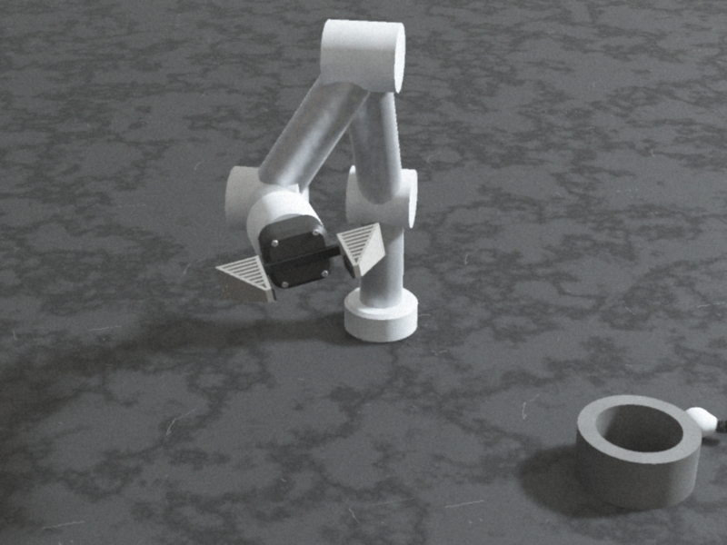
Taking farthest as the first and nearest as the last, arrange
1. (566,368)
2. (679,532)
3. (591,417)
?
(566,368)
(591,417)
(679,532)

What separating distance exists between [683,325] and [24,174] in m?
0.944

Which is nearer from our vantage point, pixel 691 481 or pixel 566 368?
pixel 691 481

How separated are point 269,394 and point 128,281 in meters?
0.308

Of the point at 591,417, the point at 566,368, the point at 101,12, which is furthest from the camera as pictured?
the point at 101,12

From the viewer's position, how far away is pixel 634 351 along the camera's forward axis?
1.261 metres

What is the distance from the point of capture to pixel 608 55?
7.400 ft

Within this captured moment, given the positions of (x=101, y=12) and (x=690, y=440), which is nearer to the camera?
(x=690, y=440)

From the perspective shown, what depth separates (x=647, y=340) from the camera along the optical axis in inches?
50.49

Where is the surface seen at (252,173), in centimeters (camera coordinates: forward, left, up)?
(109.8, 10.2, 9.2)

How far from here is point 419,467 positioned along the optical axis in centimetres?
107.3

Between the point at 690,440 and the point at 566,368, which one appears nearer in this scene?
the point at 690,440

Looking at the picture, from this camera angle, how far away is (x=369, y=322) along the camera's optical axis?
49.63 inches

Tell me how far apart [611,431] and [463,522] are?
7.01 inches

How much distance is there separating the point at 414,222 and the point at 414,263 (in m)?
0.122

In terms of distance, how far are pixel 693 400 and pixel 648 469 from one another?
0.199 meters

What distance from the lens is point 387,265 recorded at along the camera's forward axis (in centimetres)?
124.8

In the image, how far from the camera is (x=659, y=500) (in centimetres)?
101.6

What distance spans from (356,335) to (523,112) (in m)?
0.805

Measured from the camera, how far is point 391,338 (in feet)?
4.162

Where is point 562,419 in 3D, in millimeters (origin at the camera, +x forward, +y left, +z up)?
(1144, -191, -141)

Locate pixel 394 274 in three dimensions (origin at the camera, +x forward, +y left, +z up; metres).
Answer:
(1.257, -0.033, -0.002)

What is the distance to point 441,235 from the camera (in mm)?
1522
